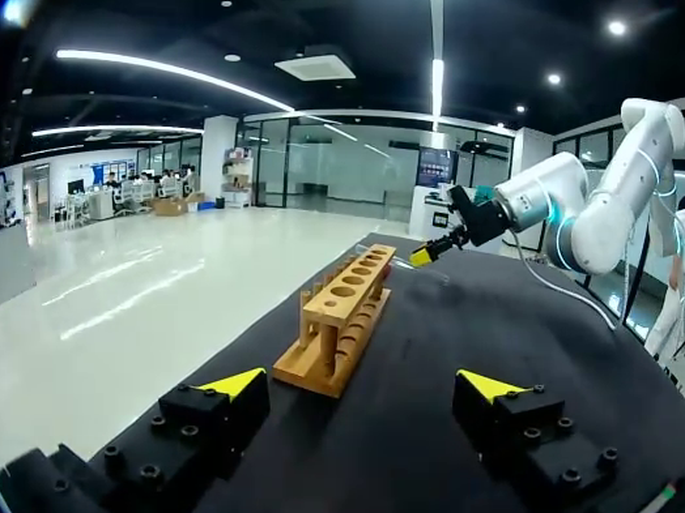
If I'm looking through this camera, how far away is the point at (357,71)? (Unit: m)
Its depth is about 3.582 meters.
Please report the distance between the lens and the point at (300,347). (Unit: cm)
Close to 27.9 centimeters.
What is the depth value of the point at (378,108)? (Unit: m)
It's 5.244 meters away.
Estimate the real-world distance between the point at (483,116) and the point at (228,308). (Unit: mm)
roughly 5262 millimeters
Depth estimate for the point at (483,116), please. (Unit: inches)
Around 169.9 inches.
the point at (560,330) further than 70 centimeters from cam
No.
